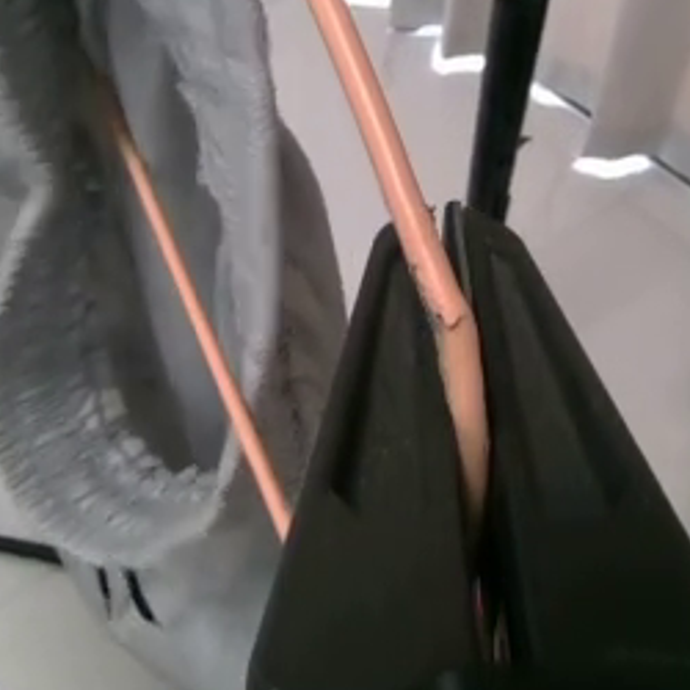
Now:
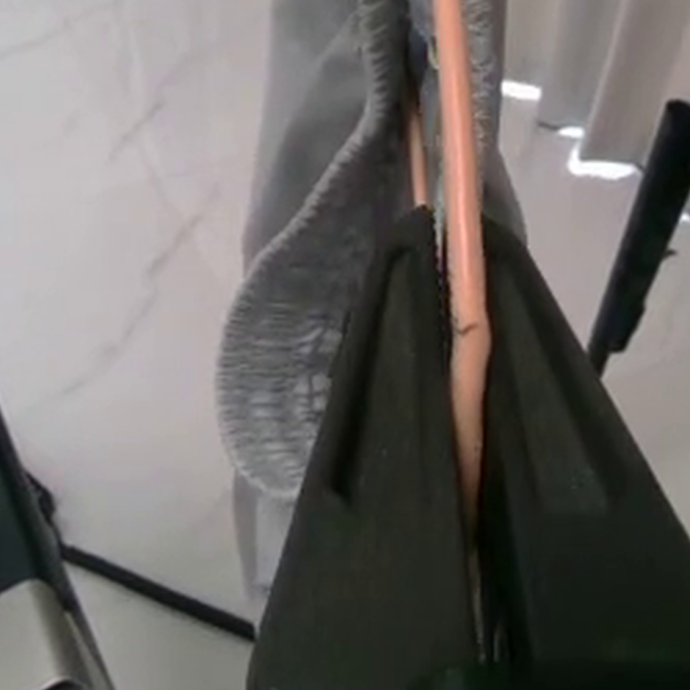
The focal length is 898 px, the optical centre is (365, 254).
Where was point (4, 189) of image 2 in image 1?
out of view
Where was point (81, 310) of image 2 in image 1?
out of view
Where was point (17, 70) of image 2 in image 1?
out of view
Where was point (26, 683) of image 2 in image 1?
out of view
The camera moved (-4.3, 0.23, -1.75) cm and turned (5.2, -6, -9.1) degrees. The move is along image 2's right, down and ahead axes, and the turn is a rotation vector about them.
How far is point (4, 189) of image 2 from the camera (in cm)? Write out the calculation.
Match in image 1: out of view, so can't triangulate
Estimated depth ≈ 168.2 cm
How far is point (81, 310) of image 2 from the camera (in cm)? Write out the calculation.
Match in image 1: out of view, so can't triangulate
Estimated depth ≈ 148.8 cm
